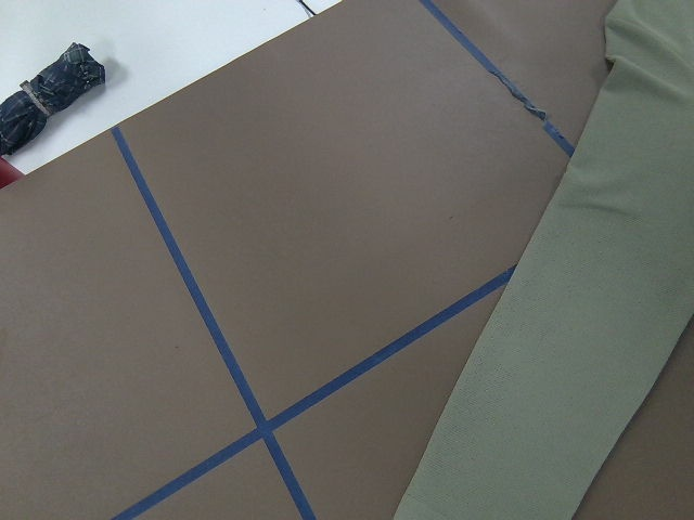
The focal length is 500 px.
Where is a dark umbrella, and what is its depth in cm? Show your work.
Location: (76, 73)
Edges: (28, 81), (54, 113)
Span in pixels = √((54 − 28)² + (113 − 81)²) = 41 px
Physical span ≈ 5.7 cm
Depth = focal length × physical span / span in pixels = 500 × 5.7 / 41 = 69.5 cm
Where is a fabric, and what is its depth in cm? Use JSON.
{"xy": [593, 311], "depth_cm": 45.6}
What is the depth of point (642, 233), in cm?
47.6
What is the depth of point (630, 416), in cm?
42.1
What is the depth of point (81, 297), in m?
0.52
